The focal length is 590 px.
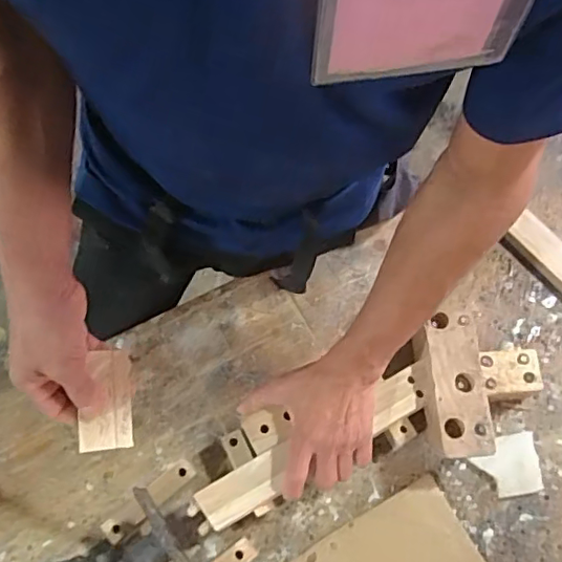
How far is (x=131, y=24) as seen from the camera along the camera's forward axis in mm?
298

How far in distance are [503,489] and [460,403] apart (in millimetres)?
126

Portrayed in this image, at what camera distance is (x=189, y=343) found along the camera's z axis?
736mm

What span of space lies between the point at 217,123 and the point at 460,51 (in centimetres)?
14.7

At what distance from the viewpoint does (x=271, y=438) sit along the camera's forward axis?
63.1cm

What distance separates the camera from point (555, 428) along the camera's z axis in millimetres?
684

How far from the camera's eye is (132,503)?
638 mm

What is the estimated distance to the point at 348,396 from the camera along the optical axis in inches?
23.56

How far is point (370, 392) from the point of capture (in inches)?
24.55

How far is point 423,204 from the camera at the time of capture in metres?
0.496

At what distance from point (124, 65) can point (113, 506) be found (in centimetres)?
51.2

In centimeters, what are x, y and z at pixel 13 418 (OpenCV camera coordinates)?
(-31.6, 16.3, 71.0)

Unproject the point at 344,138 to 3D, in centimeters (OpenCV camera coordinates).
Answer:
(4.0, -9.0, 37.1)

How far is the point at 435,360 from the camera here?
640 millimetres

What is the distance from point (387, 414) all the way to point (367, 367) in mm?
84

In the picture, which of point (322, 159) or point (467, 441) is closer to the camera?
point (322, 159)

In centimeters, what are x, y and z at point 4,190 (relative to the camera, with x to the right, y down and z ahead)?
(-21.4, -7.0, 46.6)

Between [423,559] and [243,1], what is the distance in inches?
23.17

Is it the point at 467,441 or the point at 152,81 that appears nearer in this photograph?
the point at 152,81

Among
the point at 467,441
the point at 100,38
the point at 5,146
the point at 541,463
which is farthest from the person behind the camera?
the point at 541,463

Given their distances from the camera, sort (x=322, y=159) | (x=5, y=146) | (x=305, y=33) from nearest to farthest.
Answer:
(x=305, y=33) → (x=322, y=159) → (x=5, y=146)

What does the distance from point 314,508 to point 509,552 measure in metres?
0.218

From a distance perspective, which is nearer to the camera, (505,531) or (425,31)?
(425,31)
